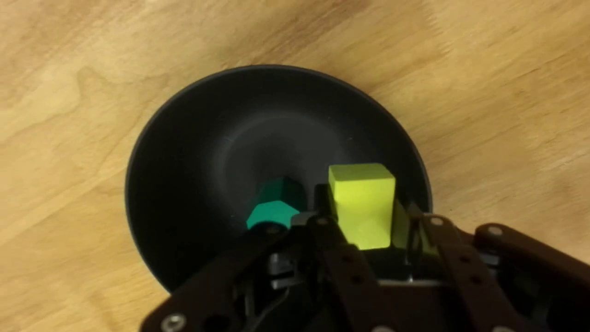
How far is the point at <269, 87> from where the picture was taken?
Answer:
19.9 centimetres.
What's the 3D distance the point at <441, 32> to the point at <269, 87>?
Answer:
11.5 centimetres.
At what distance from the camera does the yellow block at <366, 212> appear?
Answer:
15.6 centimetres.
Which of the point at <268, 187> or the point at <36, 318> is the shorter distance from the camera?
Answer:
The point at <268, 187>.
